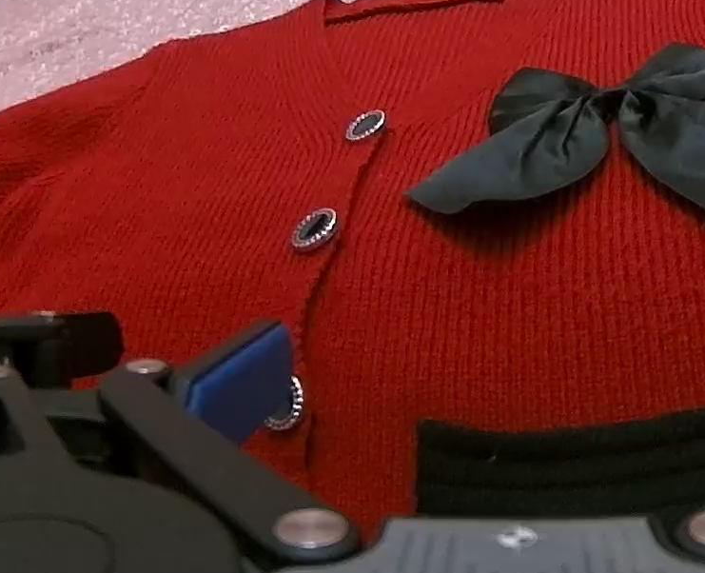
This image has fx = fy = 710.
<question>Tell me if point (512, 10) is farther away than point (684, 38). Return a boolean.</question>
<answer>True</answer>
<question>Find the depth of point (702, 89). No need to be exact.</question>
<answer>27 cm</answer>
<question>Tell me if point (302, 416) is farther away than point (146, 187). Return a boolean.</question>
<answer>False</answer>
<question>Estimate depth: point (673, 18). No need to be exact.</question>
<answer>32 cm</answer>
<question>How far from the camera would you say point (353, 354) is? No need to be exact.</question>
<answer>25 cm</answer>
